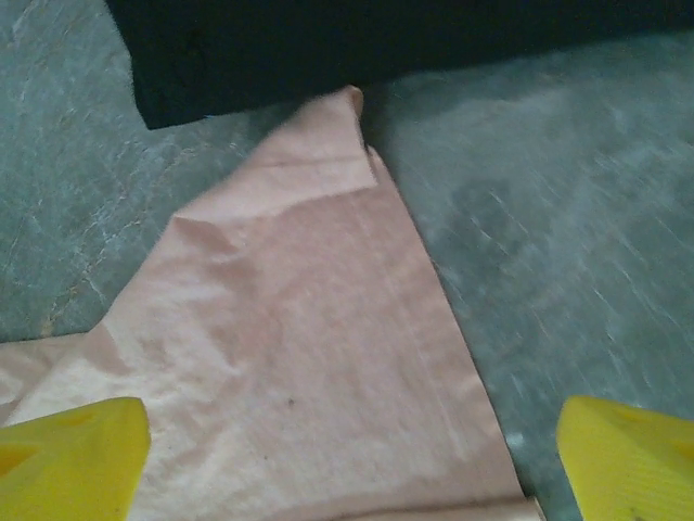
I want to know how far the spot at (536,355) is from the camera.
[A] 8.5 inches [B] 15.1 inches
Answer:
A
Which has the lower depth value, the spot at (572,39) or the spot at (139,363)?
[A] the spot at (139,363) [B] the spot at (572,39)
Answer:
B
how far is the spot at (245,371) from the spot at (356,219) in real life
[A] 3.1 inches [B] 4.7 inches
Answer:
B
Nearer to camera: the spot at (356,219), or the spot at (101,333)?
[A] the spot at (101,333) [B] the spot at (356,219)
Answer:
B
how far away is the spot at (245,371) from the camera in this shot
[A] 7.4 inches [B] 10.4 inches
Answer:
B
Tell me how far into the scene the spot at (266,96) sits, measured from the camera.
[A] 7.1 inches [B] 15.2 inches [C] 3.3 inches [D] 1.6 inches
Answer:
A
